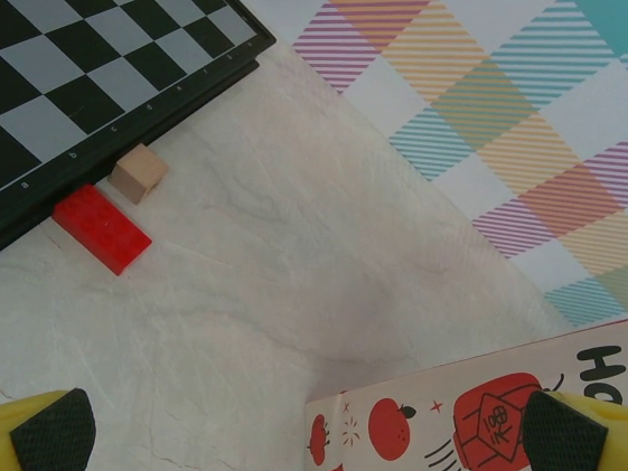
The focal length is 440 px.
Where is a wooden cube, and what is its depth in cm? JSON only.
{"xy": [138, 172], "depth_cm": 33.6}
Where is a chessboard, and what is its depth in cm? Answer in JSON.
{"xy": [76, 69], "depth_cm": 32.9}
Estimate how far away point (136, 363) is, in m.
0.311
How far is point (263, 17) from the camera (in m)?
0.554
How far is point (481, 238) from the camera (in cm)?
64.8
